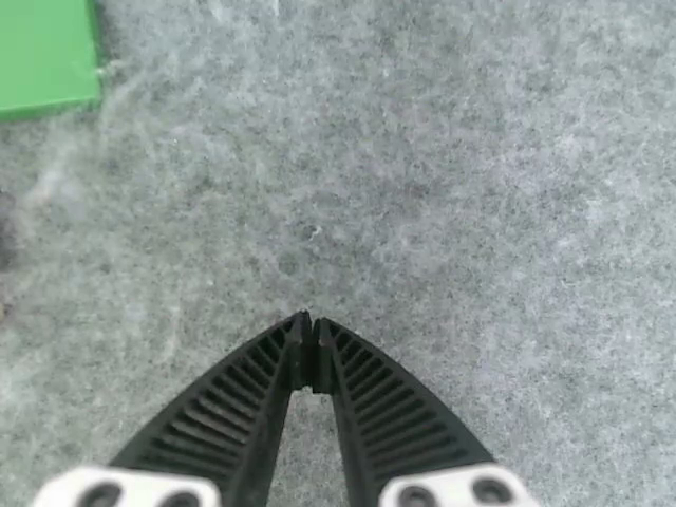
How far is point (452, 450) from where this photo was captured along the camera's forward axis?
8.2cm

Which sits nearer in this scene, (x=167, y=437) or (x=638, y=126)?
(x=167, y=437)

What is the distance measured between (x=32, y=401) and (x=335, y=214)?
98mm

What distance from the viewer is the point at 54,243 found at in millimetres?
132

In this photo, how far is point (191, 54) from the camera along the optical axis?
14.0 cm

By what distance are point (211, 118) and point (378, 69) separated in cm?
5.3

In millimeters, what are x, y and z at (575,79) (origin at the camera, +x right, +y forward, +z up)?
(74, 156, 57)

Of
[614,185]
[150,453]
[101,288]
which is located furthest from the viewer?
[614,185]

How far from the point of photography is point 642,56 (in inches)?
6.28

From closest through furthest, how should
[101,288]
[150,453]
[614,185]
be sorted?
[150,453]
[101,288]
[614,185]

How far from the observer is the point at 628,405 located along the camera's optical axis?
15.1cm

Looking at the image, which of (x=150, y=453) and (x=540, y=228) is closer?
(x=150, y=453)

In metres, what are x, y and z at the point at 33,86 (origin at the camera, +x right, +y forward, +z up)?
(-0.085, 0.128, 0.045)

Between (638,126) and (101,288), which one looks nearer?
(101,288)

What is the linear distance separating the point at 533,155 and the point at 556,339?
0.06m

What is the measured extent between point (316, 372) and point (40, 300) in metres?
0.08

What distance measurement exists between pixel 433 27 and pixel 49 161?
0.12 meters

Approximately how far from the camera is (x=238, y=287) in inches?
5.42

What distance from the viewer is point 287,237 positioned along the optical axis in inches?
5.53

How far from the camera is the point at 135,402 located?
132mm

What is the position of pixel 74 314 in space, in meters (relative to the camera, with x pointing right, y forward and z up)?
(-0.075, 0.132, -0.017)

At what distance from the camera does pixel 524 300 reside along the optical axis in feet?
0.49

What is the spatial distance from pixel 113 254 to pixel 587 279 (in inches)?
5.64
